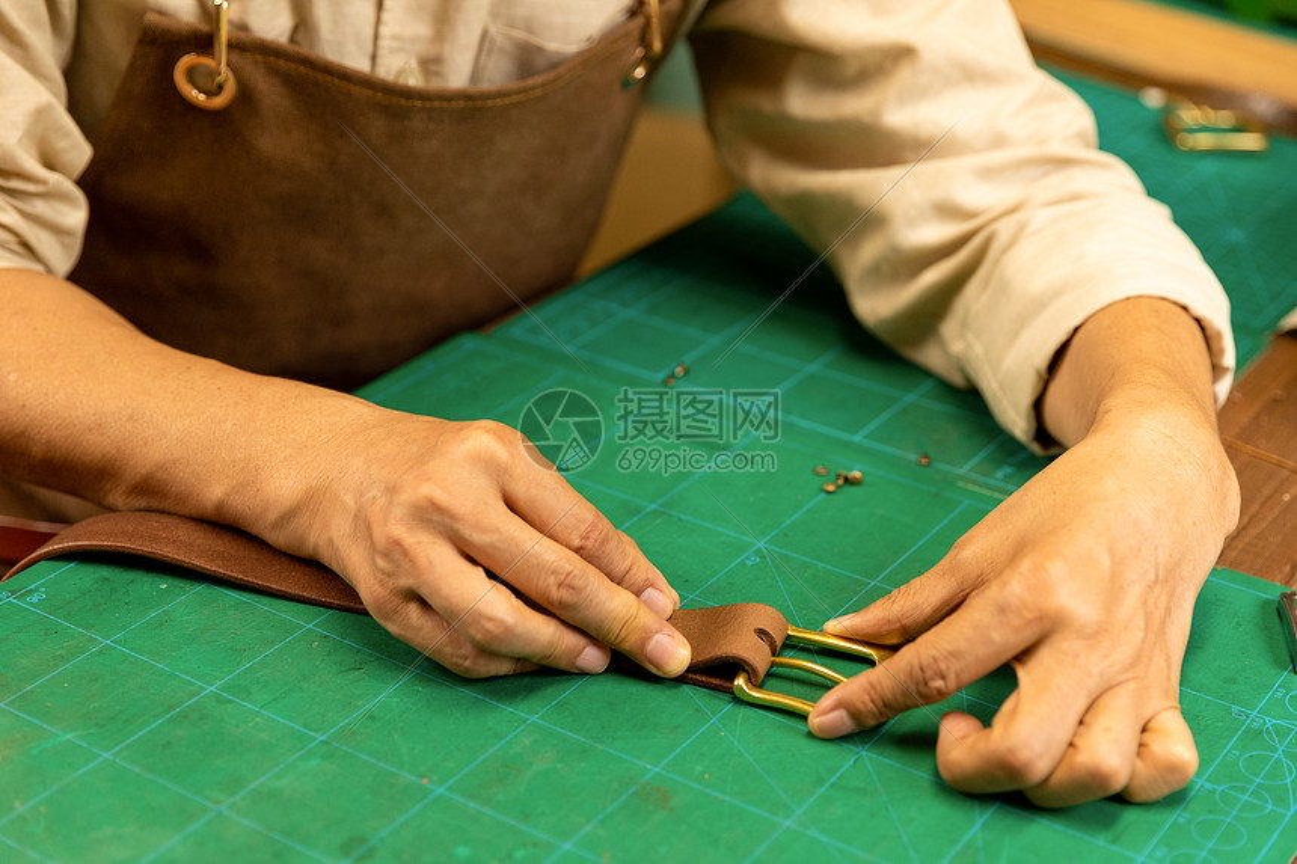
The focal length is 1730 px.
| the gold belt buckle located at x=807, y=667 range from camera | 47.1 cm |
